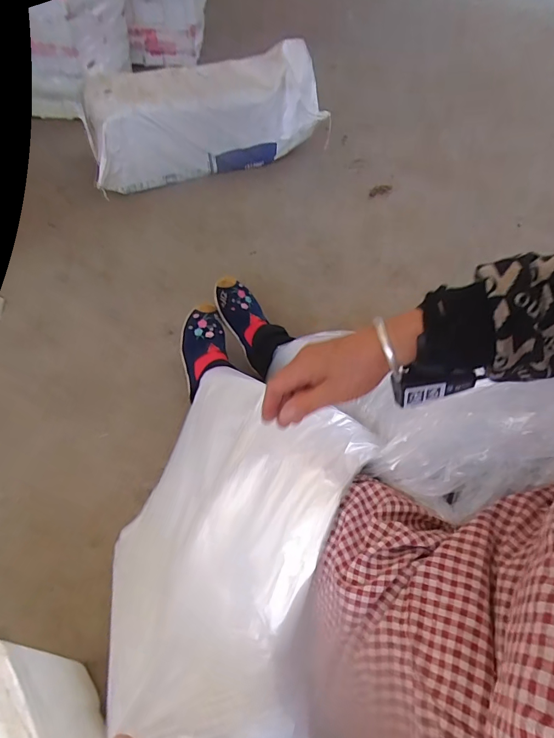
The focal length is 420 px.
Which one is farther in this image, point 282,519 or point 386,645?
point 282,519

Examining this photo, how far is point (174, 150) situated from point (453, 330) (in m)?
1.347

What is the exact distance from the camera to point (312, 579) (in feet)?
1.416

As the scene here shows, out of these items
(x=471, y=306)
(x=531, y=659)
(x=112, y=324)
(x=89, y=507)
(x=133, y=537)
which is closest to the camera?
(x=531, y=659)

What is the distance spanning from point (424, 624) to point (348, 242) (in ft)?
3.829

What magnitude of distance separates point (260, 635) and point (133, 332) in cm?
74.9

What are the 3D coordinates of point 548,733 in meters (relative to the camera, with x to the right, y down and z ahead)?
(0.105, 0.141, 0.161)

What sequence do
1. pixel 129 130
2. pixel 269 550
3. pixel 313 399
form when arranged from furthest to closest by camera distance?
pixel 129 130, pixel 269 550, pixel 313 399

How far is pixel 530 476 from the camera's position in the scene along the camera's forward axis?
394 millimetres

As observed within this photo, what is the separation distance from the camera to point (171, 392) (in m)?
0.872

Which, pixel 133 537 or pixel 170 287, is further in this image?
pixel 170 287

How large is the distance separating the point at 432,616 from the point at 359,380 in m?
0.194

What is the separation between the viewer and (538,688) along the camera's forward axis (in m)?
0.177

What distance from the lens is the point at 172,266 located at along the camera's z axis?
3.925 feet

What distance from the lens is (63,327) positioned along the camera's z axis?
38.88 inches

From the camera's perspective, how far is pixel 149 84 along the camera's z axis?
1363mm

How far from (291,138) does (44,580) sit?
1539 millimetres

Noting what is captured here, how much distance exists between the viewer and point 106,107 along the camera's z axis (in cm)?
127.6

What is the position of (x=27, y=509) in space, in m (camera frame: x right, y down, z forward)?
(-0.437, 0.246, 0.733)

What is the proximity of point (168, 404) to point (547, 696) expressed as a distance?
0.767m

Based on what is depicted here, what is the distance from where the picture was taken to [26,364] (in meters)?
0.875

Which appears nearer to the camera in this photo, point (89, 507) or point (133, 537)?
point (133, 537)

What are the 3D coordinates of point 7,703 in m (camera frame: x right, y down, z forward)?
(-0.237, 0.294, 0.367)
